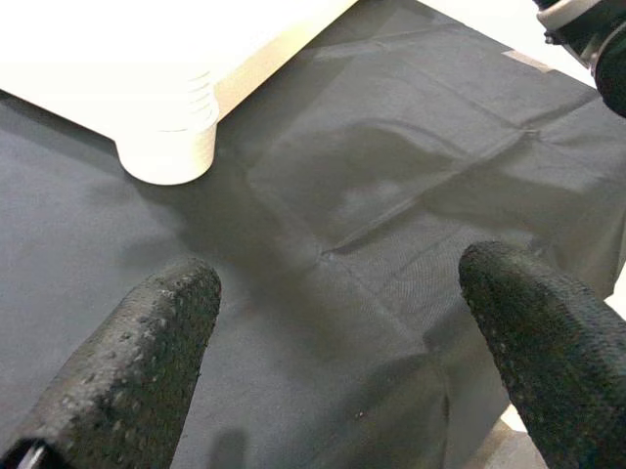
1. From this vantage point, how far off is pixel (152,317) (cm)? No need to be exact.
About 7 cm from the camera.
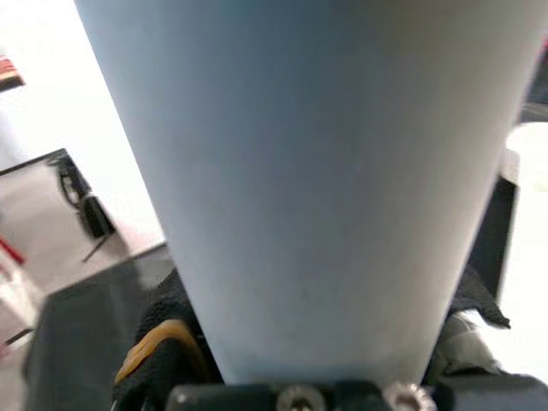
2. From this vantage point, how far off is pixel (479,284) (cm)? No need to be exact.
About 7 cm from the camera.
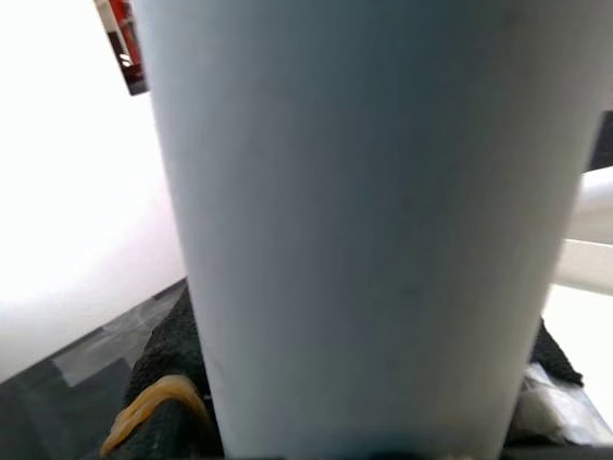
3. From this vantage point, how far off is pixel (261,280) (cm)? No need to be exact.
About 5 cm from the camera.
